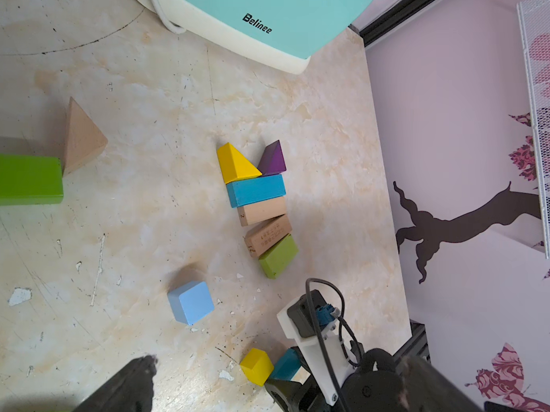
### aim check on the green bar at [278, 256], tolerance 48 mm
No.

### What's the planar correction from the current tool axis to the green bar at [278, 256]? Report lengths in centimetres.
Right 0.8 cm and down 11.6 cm.

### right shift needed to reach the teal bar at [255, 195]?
No.

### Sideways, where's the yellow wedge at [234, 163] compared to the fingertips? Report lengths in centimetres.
Left 4.6 cm.

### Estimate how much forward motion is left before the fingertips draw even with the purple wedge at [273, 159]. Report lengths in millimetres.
Around 300 mm.

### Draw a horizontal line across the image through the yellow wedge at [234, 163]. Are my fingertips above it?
No.

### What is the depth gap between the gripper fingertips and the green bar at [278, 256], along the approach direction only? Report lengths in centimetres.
Around 24.5 cm.

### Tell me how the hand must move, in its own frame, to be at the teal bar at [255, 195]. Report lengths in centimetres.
Left 2.3 cm, down 4.0 cm and forward 26.6 cm.

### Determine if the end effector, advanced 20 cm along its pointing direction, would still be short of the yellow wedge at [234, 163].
Yes.

